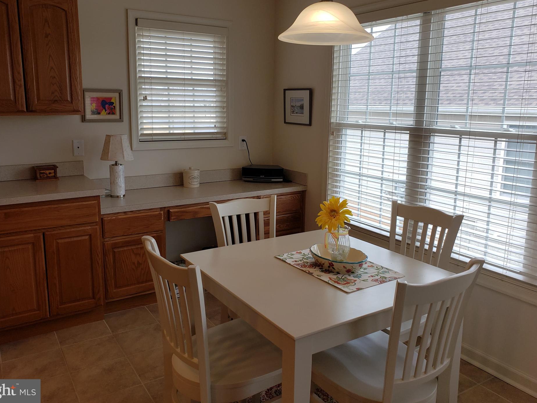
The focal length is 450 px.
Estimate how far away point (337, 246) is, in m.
1.95
